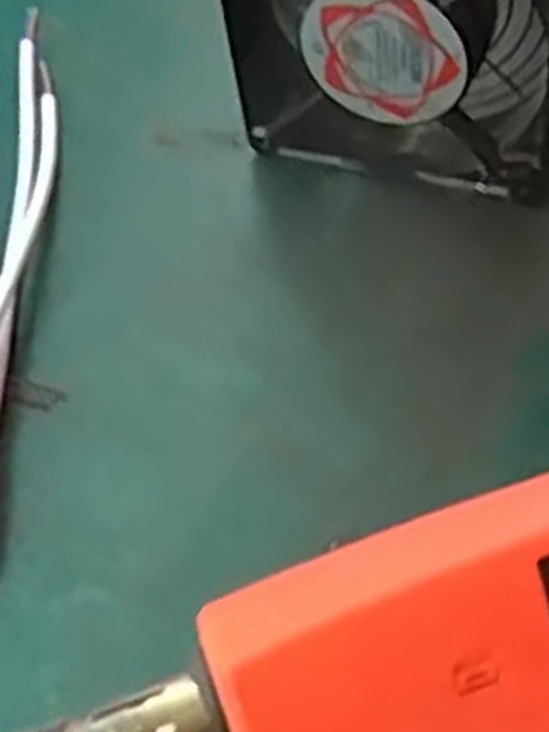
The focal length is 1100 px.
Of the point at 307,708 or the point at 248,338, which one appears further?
the point at 248,338

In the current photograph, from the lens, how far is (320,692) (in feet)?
0.614

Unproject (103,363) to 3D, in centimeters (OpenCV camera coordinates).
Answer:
(-6.1, -0.1, 39.7)

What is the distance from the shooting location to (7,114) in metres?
0.473

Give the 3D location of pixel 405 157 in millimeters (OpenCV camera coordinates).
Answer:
(52, -82, 428)

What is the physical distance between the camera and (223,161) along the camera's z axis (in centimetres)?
45.1

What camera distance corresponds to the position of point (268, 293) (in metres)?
0.410

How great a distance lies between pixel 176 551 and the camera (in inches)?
13.53

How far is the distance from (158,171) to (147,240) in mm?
38

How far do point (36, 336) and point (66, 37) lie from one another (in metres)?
0.176

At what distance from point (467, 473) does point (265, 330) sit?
0.312 ft

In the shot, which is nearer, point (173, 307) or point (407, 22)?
point (407, 22)

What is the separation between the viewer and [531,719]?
199 mm

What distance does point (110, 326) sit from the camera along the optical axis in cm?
40.6

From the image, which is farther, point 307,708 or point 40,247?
point 40,247

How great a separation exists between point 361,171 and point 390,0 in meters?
0.084

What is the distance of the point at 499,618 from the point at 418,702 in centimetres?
2.0

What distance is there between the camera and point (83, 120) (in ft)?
1.552

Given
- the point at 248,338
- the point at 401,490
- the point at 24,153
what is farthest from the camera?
the point at 24,153

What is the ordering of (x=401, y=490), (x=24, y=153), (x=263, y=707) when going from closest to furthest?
1. (x=263, y=707)
2. (x=401, y=490)
3. (x=24, y=153)

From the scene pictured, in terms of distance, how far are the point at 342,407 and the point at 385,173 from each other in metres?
0.109

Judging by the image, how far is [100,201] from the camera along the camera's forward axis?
1.456 ft

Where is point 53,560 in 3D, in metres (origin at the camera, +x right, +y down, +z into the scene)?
(-0.069, 0.060, 0.350)
